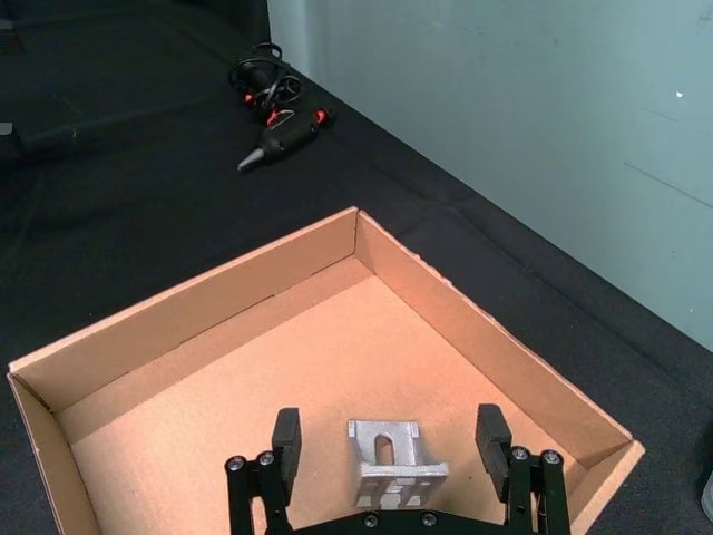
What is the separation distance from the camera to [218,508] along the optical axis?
0.193 meters

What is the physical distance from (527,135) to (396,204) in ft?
1.178

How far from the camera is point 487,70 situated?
622 millimetres

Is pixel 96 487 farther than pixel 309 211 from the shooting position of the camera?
No

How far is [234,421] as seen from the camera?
0.221 m

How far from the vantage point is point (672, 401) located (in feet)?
0.821

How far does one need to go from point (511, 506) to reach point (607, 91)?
534 millimetres

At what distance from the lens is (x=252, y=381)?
237 millimetres

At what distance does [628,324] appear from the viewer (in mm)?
285

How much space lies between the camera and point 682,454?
230 mm

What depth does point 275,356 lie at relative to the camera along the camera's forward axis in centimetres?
24.9

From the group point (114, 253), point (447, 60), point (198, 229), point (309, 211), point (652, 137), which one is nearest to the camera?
point (114, 253)

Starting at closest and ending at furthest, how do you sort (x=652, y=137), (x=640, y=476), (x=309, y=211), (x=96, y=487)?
(x=96, y=487) < (x=640, y=476) < (x=309, y=211) < (x=652, y=137)

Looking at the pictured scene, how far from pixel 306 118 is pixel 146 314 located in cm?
24.5

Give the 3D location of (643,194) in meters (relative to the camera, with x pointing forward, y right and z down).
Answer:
(0.521, 0.345, -0.089)

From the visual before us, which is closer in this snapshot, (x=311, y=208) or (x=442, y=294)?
(x=442, y=294)

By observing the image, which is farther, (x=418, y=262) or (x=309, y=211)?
(x=309, y=211)

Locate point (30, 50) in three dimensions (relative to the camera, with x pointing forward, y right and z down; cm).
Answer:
(49.6, -37.1, -24.8)

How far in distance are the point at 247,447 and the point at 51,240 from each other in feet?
0.683

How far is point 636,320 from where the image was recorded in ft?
0.946

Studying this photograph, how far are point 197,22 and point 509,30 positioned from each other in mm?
417

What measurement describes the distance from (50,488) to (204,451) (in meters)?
0.064

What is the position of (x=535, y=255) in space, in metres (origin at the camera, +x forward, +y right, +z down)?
(0.323, 0.133, -0.009)
